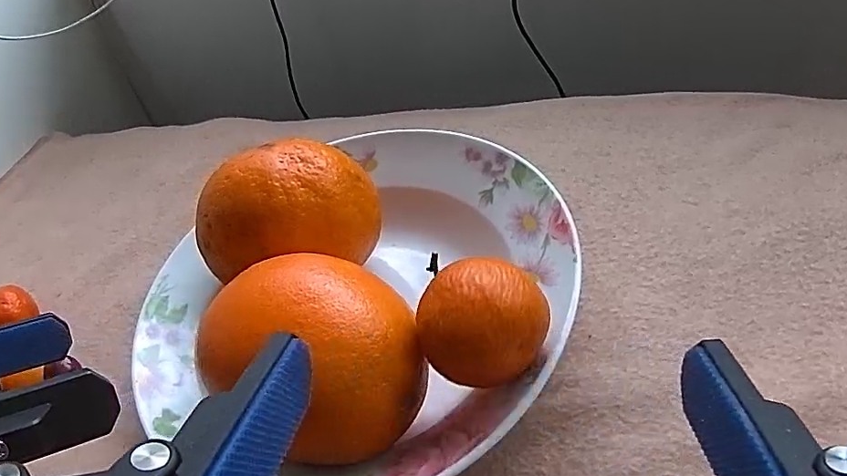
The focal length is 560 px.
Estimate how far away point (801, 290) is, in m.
0.190
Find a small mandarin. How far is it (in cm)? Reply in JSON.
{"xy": [485, 319], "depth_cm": 14.5}
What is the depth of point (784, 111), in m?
0.271
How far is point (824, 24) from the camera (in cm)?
37.4
